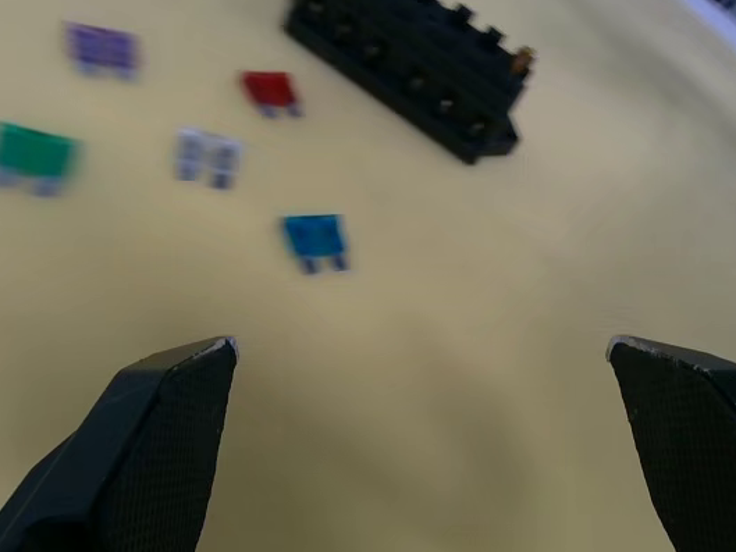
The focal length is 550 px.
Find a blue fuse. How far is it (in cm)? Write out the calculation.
Location: (315, 237)
Opposite edges: (287, 245), (345, 241)
Size in pixels = √((345 - 287)² + (245 - 241)²) = 58 px
Real size ≈ 1.8 cm
Depth = focal length × real size / size in pixels = 550 × 1.8 / 58 = 17.1 cm
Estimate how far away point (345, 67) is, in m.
0.213
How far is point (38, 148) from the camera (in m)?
0.145
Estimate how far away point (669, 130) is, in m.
0.320
